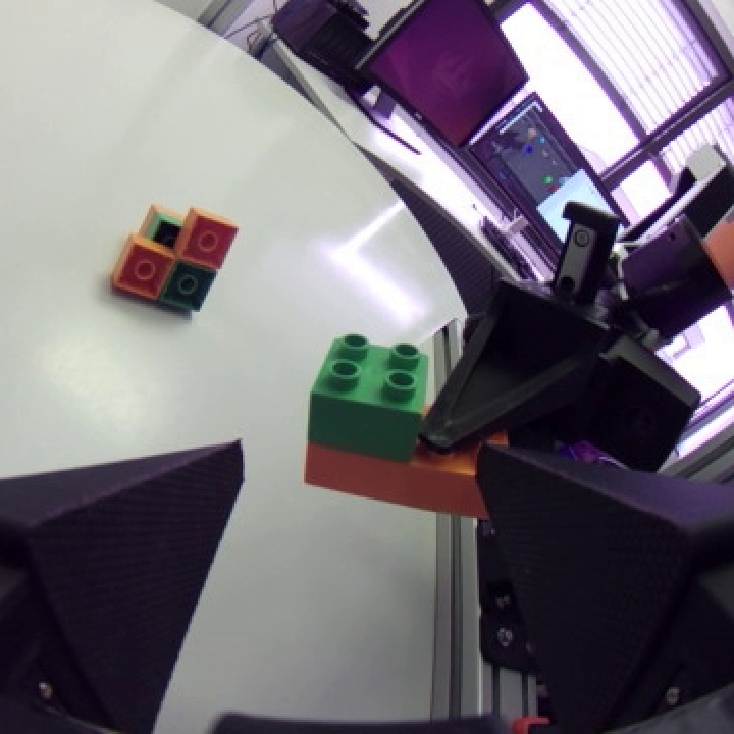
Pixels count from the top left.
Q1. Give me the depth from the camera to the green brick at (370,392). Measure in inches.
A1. The distance between the lens and the green brick at (370,392) is 5.0 in.

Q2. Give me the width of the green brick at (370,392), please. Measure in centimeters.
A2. Measured across, the green brick at (370,392) comes to 3.0 cm.

